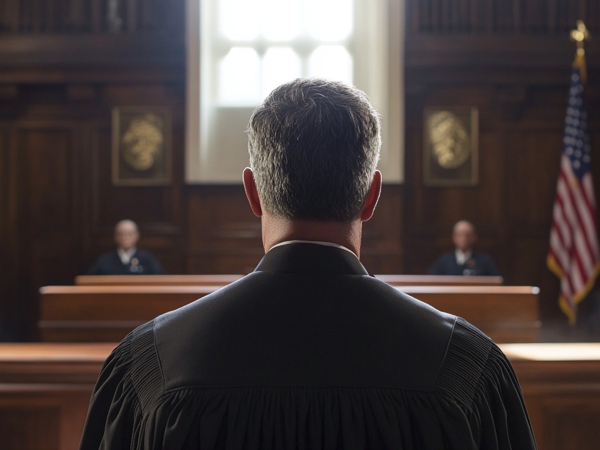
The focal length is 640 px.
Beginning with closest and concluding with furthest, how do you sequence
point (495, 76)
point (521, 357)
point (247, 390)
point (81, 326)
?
point (247, 390) < point (521, 357) < point (81, 326) < point (495, 76)

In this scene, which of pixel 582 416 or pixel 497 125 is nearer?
pixel 582 416

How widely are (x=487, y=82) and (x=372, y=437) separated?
716 centimetres

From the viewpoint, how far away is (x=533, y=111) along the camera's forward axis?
25.1 ft

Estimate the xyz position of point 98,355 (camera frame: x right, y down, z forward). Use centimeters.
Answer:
(-65, 42, 207)

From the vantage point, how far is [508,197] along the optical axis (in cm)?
762

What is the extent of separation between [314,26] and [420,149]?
75.1 inches

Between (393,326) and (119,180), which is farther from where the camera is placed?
(119,180)

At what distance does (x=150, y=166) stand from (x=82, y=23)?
1.85m

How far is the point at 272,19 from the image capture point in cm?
736

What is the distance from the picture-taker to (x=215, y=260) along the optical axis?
730 centimetres

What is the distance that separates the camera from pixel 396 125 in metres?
7.20

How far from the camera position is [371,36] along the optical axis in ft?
23.8

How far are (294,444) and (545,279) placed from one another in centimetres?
726

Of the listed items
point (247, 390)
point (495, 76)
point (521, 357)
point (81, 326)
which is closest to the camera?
point (247, 390)

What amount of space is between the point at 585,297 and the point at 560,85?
2541 mm

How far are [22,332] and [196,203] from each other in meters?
2.63

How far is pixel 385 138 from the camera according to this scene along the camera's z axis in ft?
23.9

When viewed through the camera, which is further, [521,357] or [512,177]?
[512,177]

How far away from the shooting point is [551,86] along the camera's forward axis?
24.7 ft

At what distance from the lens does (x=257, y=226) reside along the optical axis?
731cm

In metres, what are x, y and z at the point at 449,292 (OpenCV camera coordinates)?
(0.68, 0.31, 2.91)

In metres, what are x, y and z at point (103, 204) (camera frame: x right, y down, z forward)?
(-2.34, -0.24, 7.64)
